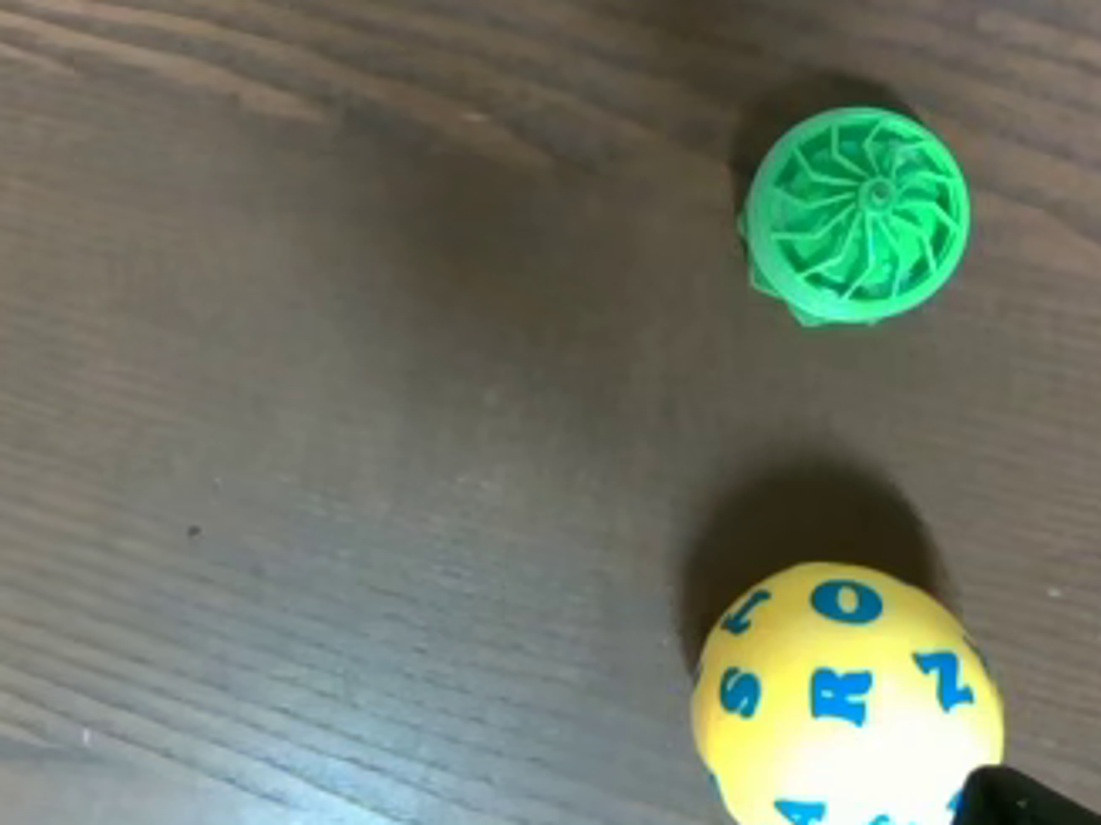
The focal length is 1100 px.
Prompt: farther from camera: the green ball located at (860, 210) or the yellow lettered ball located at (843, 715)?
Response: It would be the green ball.

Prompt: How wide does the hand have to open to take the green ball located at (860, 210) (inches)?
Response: About 2.1 inches.

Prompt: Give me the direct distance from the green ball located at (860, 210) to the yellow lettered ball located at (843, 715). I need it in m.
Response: roughly 0.117 meters

